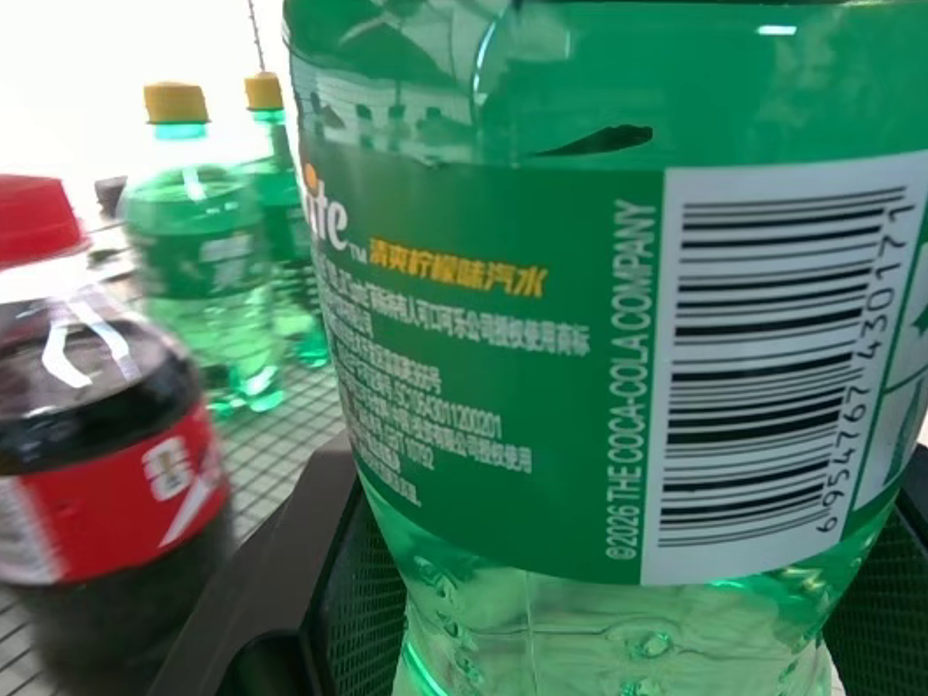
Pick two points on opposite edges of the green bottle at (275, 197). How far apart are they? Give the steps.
Real size ≈ 15.2 cm
Edge pixels: (252, 78), (308, 365)
Size in the image = sqrt((308 - 252)^2 + (365 - 78)^2) = 292 px
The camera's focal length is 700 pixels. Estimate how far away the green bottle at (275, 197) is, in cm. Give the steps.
Depth = focal length * real size / size in the image = 700 * 15.2 / 292 = 36.4 cm
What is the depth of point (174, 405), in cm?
17.8
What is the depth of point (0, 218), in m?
0.154
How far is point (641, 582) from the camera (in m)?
0.059
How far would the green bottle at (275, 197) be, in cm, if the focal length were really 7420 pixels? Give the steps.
Depth = focal length * real size / size in the image = 7420 * 15.2 / 292 = 386.2 cm
